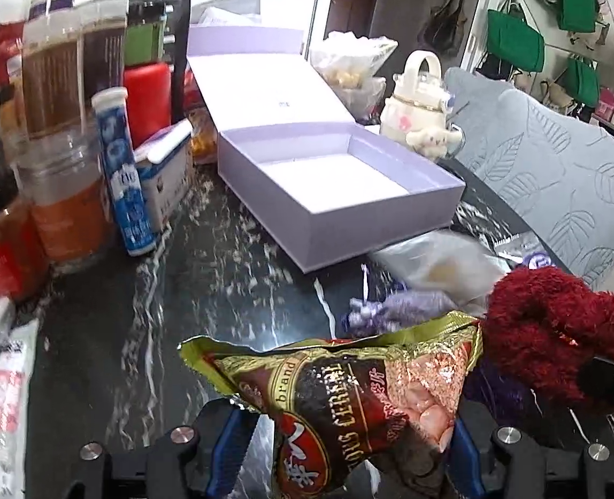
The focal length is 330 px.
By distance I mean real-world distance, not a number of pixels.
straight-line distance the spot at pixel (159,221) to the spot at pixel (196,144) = 176 mm
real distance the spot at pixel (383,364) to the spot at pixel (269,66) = 554 mm
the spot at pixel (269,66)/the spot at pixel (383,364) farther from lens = The spot at pixel (269,66)
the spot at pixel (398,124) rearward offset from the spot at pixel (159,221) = 120 mm
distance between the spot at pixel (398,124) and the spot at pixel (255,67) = 261 mm
